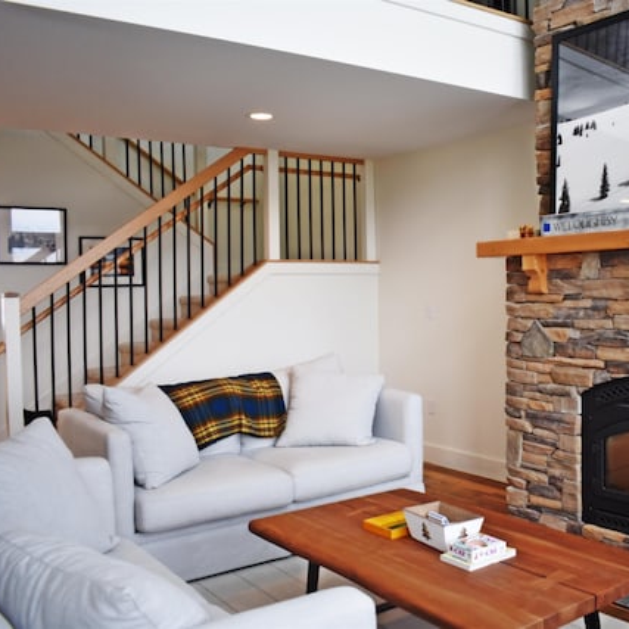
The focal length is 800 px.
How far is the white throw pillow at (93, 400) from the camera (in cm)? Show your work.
Endpoints: (99, 383), (95, 416)
Physical size ≈ 15.2 cm
Apparent size = sqrt((99 - 95)^2 + (416 - 383)^2) = 33 px
Distance from the camera = focal length * physical size / apparent size = 800 * 15.2 / 33 = 368.5 cm
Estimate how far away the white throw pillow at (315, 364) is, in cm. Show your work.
Endpoints: (289, 370), (341, 367)
Physical size ≈ 30.5 cm
Apparent size = sqrt((341 - 289)^2 + (370 - 367)^2) = 52 px
Distance from the camera = focal length * physical size / apparent size = 800 * 30.5 / 52 = 469.2 cm
